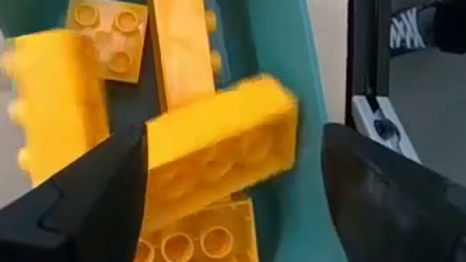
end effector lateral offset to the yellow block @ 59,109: left 5.6 cm
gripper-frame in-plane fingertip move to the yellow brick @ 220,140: left 0.2 cm / down 2.1 cm
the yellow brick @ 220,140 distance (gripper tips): 4.5 cm
